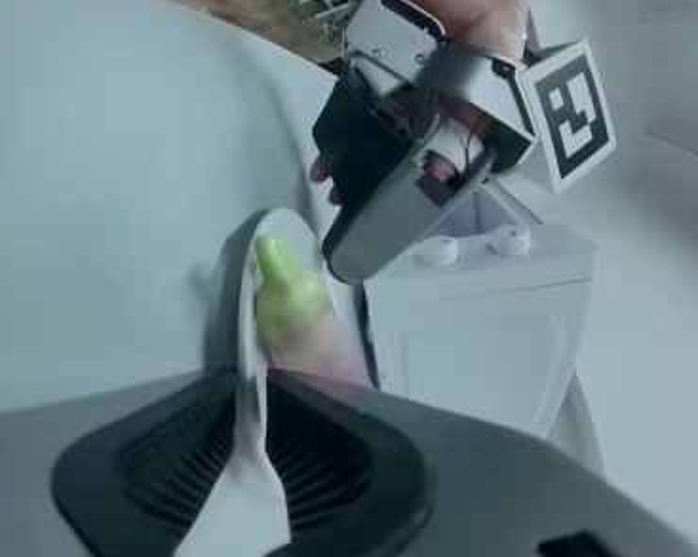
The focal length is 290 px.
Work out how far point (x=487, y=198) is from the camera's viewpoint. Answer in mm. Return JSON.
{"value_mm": 561}

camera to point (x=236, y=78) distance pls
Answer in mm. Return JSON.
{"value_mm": 137}

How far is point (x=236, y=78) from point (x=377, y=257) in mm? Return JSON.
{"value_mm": 137}

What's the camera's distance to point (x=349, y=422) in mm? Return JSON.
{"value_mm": 74}

